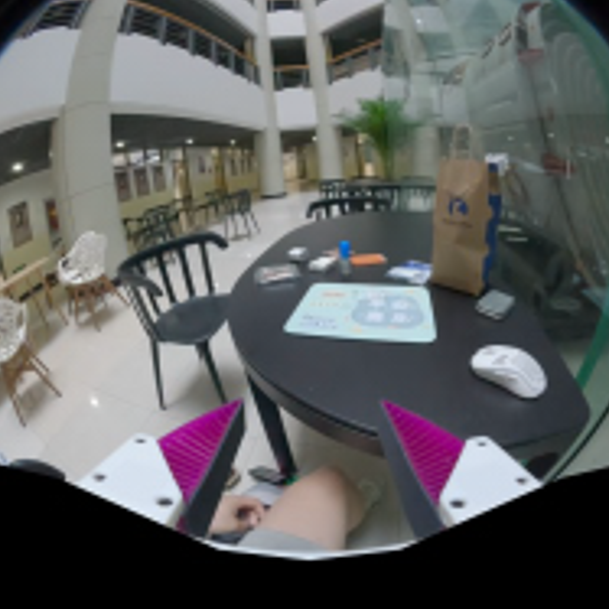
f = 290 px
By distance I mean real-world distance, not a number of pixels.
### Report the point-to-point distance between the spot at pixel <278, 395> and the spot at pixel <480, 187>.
about 518 millimeters

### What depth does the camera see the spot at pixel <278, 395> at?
about 384 millimeters

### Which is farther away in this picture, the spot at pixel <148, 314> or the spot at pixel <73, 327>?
the spot at pixel <73, 327>

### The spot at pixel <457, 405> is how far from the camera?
about 296 millimeters

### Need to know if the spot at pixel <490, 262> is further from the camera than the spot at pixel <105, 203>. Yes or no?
no

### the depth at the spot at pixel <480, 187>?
about 439 millimeters

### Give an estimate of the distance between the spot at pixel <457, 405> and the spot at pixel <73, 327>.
about 3497 millimeters

